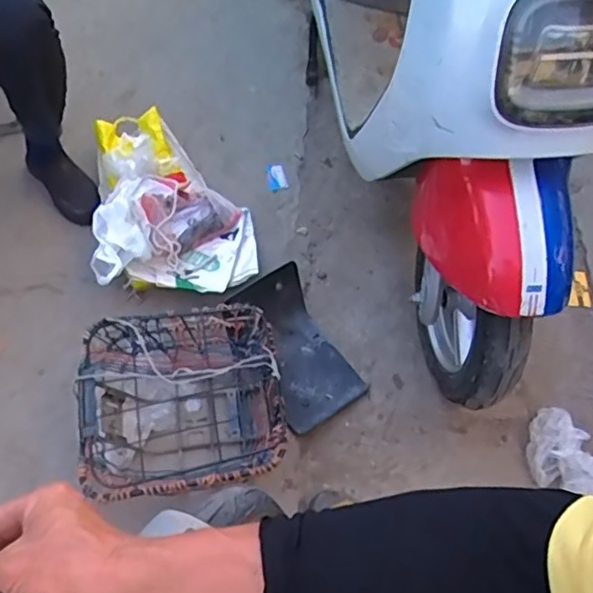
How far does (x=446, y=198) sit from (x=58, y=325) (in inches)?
29.47

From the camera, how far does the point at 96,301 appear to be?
3.905 ft

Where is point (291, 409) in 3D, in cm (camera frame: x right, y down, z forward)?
(-0.8, 20.7, 113.1)

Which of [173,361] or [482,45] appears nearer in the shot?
[482,45]

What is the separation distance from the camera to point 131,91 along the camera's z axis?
4.781 ft

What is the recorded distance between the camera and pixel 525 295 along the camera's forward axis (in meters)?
0.82

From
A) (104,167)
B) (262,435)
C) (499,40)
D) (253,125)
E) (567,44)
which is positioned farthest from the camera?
(253,125)

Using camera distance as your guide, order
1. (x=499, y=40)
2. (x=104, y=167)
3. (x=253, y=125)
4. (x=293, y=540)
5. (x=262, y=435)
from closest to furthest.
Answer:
1. (x=293, y=540)
2. (x=499, y=40)
3. (x=262, y=435)
4. (x=104, y=167)
5. (x=253, y=125)

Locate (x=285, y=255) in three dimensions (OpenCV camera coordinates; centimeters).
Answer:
(-2.4, -8.7, 128.6)

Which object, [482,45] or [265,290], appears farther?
[265,290]

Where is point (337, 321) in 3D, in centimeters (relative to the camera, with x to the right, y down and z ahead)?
(8.4, 5.0, 125.2)

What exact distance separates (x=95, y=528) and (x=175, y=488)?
56.8cm

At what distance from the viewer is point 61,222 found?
1.26 metres

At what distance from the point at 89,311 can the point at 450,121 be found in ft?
2.50

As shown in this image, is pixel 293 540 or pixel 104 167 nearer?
pixel 293 540

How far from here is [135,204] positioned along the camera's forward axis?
1152 millimetres

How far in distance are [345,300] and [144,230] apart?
42.7cm

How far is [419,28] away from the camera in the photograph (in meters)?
0.72

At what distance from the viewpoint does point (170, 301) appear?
1.17 metres

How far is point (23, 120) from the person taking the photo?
114.9cm

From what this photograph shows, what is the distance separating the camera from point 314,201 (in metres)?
1.35

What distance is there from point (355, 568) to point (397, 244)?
3.468 ft

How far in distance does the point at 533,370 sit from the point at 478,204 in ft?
1.57
